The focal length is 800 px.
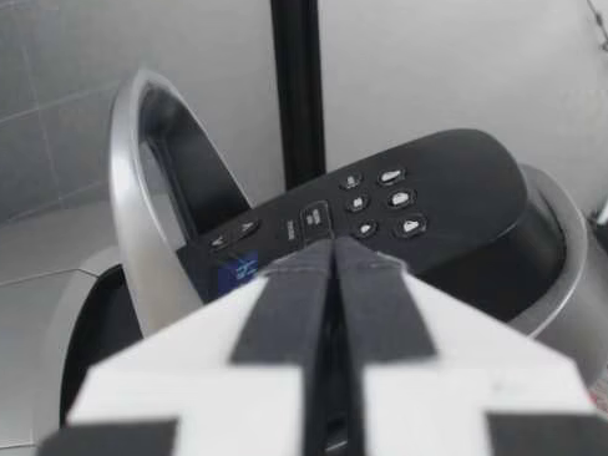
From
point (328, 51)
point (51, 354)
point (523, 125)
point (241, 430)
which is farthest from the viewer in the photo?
point (523, 125)

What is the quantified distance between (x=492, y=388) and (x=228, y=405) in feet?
0.07

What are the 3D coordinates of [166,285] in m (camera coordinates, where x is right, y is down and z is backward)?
(-0.034, 0.014, -0.196)

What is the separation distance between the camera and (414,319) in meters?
0.08

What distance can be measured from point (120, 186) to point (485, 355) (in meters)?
0.14

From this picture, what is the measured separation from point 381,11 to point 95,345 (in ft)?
1.01

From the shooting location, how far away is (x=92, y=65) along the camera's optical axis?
37.9 cm

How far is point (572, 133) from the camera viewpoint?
73.6cm

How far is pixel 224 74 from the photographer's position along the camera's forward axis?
17.07 inches

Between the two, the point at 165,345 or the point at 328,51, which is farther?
the point at 328,51

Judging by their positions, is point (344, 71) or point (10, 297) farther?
point (344, 71)

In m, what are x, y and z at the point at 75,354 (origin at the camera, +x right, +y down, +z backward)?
(-0.074, 0.041, -0.260)

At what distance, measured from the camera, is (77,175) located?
0.40 metres

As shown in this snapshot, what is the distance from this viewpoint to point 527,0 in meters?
0.60

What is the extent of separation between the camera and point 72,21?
1.194 ft

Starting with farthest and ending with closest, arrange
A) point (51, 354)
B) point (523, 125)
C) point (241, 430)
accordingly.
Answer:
point (523, 125) → point (51, 354) → point (241, 430)

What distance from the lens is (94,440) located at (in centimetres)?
5.9

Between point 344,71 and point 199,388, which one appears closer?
point 199,388

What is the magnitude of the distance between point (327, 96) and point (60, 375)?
27.4 cm

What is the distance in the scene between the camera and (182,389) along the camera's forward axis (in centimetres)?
6.5

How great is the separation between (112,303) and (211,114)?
183mm

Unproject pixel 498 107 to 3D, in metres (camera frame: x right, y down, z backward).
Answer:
(0.155, -0.096, -0.628)

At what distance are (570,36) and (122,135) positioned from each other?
554mm
